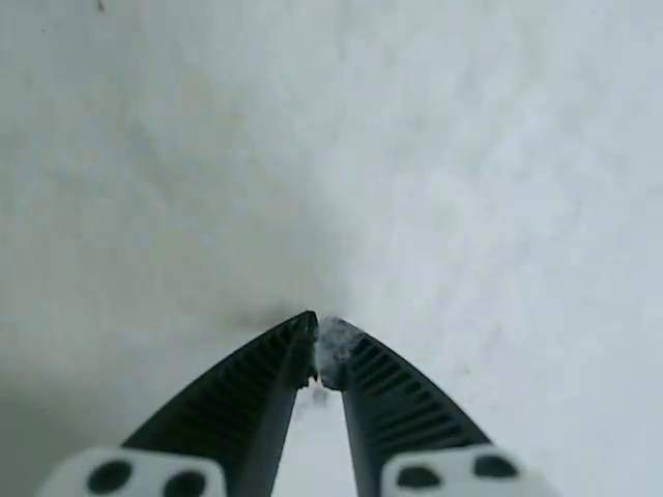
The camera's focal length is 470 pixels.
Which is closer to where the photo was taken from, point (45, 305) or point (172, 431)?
Point (172, 431).
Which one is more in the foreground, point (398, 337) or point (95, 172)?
Point (95, 172).
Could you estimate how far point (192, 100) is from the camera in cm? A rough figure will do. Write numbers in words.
Thirteen centimetres.
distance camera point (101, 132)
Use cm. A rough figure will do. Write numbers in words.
Thirteen centimetres.
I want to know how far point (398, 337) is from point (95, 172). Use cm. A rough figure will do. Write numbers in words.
Eleven centimetres.
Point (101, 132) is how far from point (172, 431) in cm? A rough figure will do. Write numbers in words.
Nine centimetres.
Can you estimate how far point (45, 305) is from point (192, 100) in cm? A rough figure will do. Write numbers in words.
Seven centimetres.
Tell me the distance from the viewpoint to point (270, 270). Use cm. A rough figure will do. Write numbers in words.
Fifteen centimetres.
